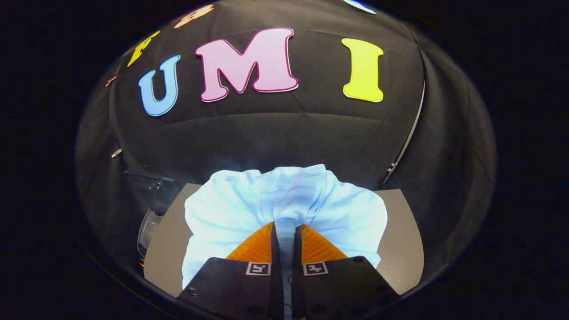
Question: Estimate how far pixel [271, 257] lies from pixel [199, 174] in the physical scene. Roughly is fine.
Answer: It comes to 68 centimetres.

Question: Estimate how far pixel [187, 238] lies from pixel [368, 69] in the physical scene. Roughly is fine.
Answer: It comes to 62 centimetres.

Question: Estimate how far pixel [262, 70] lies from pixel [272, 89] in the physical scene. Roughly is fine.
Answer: It comes to 8 centimetres.

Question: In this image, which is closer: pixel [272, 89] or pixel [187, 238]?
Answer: That's pixel [187, 238].

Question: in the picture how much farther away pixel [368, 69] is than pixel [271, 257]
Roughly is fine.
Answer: 22 centimetres.

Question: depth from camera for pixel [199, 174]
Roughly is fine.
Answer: I'd estimate 61 centimetres.

